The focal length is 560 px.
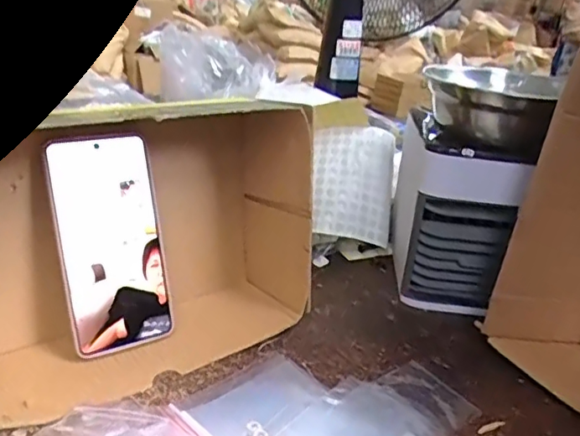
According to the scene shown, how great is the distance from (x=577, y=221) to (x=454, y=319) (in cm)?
14.9

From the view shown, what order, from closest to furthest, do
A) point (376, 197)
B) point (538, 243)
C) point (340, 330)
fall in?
point (538, 243) → point (340, 330) → point (376, 197)

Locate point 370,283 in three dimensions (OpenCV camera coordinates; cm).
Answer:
(8.3, 6.8, 58.0)

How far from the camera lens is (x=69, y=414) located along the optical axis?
37.8 cm

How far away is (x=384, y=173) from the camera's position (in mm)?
626

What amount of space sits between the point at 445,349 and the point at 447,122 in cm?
20.2

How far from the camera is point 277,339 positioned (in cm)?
47.7

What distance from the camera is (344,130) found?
0.644 meters

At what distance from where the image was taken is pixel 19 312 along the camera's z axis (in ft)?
1.419

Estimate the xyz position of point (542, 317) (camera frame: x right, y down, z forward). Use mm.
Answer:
(218, 85, 481)

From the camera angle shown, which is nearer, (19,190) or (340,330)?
(19,190)

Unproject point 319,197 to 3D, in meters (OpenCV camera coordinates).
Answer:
(0.033, -0.023, 0.613)

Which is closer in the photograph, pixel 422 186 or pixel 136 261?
pixel 136 261

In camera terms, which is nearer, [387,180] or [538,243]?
[538,243]

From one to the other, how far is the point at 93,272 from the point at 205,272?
121mm

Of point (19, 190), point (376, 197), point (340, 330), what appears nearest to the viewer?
point (19, 190)

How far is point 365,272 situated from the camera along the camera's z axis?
0.607 meters

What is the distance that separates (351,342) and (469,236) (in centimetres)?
14.8

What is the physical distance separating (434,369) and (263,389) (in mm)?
150

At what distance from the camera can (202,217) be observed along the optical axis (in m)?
0.519

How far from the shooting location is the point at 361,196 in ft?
2.014

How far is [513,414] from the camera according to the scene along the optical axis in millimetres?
422

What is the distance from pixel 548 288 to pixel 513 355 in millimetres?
64
